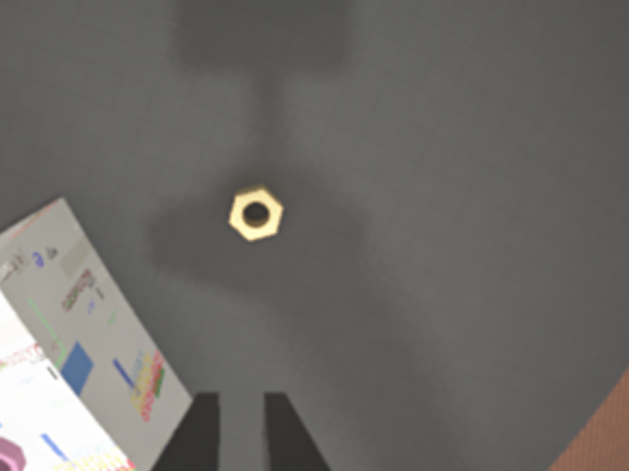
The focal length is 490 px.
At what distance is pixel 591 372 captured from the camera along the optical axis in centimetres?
27.6

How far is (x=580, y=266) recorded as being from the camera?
0.808 ft

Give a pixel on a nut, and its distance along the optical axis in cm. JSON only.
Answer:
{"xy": [3, 450], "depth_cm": 14.5}

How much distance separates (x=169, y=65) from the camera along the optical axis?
18.7 cm

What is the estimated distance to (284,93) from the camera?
198 mm

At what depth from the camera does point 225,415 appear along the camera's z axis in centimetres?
25.1

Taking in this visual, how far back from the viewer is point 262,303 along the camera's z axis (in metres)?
0.229

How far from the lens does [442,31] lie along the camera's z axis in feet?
0.643

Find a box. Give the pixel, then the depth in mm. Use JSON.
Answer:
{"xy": [14, 379], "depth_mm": 142}

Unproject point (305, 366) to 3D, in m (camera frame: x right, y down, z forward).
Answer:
(-0.004, 0.066, 0.245)

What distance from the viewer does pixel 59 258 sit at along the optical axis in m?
0.176
